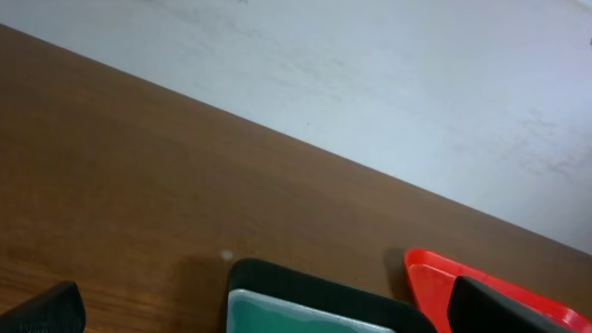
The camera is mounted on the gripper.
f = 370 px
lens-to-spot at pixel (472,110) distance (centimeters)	65.1
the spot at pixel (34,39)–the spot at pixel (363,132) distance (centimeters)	54.2
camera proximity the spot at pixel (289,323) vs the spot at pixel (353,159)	spot at pixel (289,323)
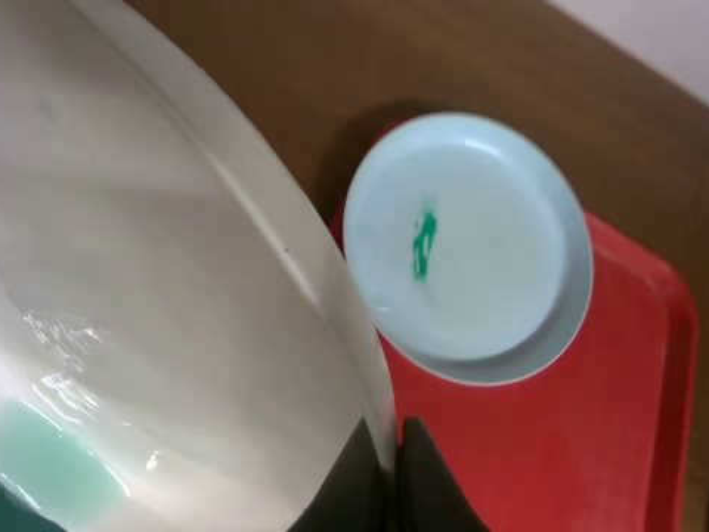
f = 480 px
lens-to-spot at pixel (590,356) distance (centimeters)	35.0
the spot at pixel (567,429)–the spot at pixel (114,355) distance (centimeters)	30.0
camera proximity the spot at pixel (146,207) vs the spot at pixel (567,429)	spot at pixel (146,207)
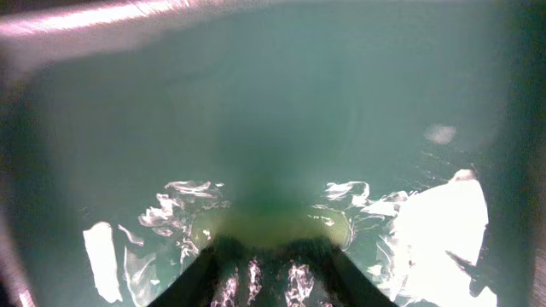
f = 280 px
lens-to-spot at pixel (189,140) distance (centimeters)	8.9
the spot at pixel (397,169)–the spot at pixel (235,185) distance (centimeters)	5.3
